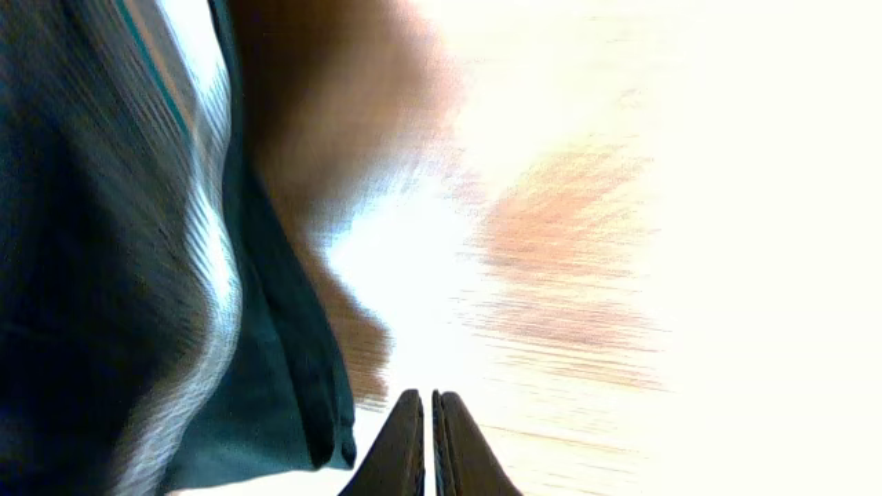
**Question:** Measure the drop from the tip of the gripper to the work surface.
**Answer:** Approx. 2.9 cm.

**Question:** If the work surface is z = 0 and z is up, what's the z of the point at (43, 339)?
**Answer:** Approx. 2.0 cm.

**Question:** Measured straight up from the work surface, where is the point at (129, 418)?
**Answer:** Approx. 2.2 cm.

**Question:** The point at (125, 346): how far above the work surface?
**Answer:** Approx. 1.5 cm.

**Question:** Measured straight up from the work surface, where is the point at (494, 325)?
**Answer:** Approx. 0.0 cm.

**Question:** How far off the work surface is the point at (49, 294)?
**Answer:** Approx. 1.6 cm.

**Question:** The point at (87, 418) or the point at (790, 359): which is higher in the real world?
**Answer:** The point at (87, 418).

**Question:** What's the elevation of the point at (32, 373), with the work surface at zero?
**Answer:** Approx. 2.4 cm.

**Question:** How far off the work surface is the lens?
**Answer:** Approx. 8.8 cm.

